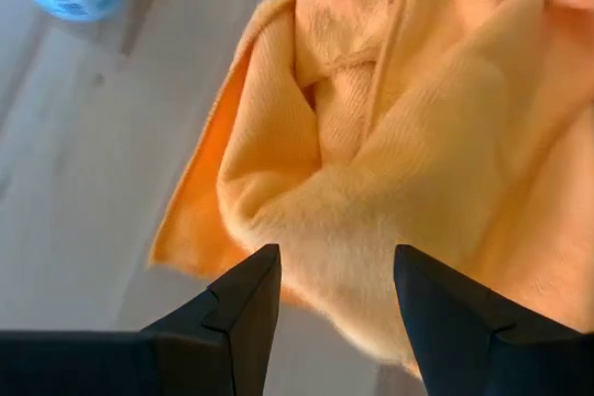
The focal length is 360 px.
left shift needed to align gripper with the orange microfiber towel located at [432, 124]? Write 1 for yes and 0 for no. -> 0
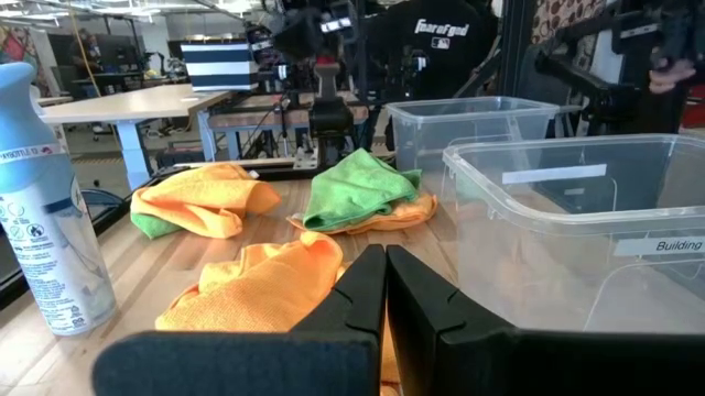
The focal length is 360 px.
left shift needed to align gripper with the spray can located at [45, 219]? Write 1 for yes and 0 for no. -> 1
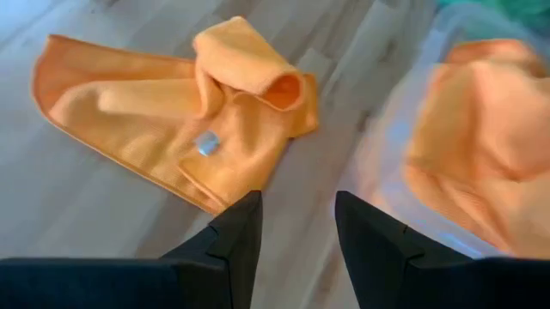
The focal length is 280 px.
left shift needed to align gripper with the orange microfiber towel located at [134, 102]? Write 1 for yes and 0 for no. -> 1
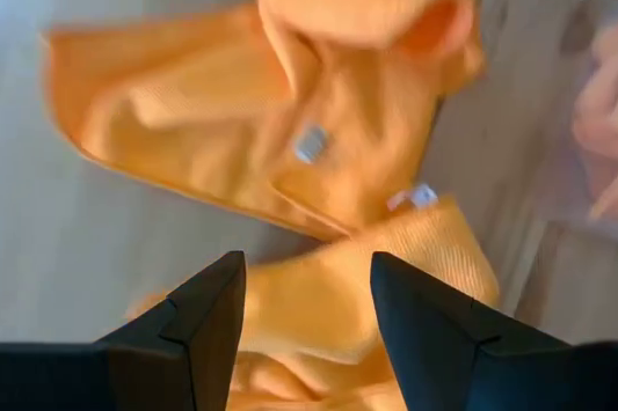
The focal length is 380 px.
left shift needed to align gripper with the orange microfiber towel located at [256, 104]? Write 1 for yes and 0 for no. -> 1
